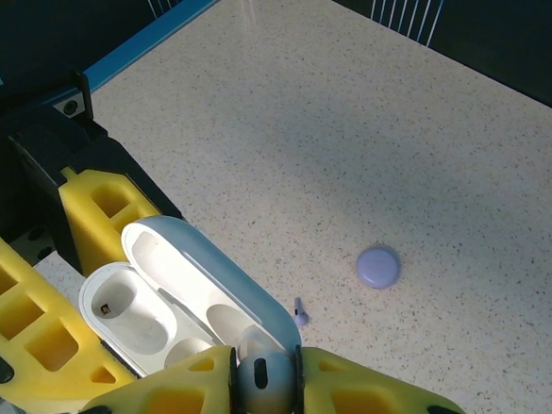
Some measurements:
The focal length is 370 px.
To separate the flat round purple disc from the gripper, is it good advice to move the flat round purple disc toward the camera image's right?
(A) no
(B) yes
B
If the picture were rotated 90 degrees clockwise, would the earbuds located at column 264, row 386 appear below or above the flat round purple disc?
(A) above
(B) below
A
